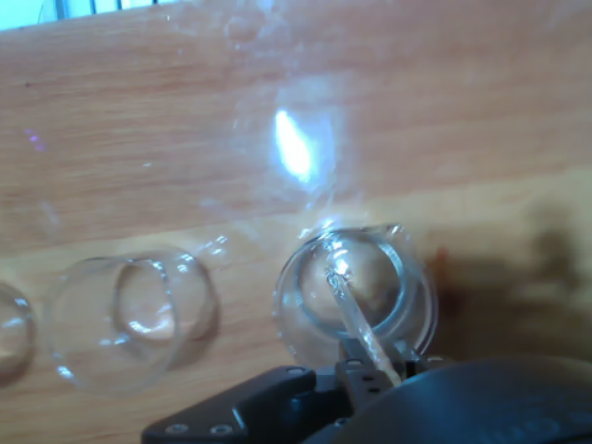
Distance of the surface at column 465, row 304 from the lens (mm)?
Answer: 391 millimetres
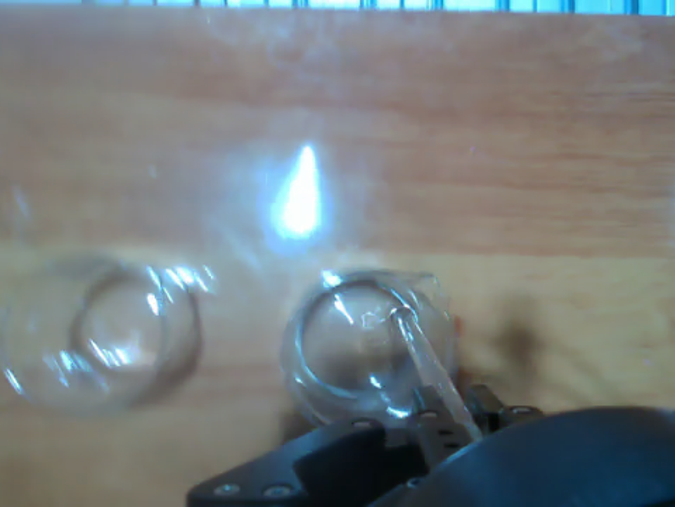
Distance of the surface at column 308, row 244 from the lens (mm)?
Answer: 417 millimetres
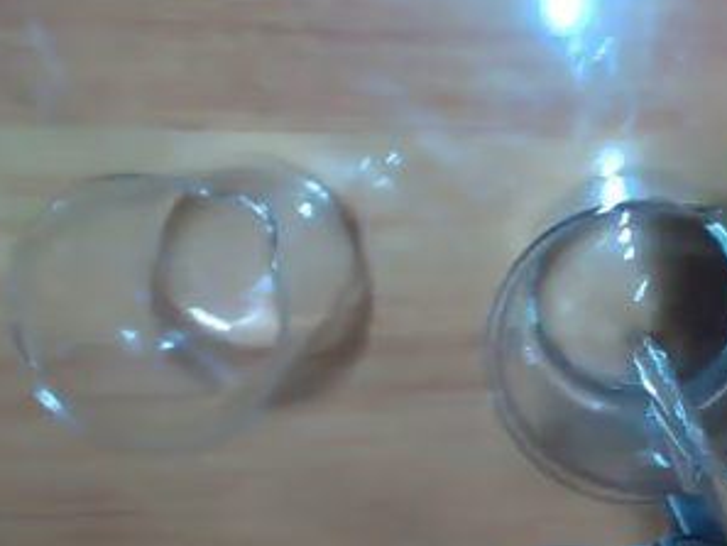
Distance of the surface at column 466, row 476 from the lens (mm)?
Answer: 418 millimetres
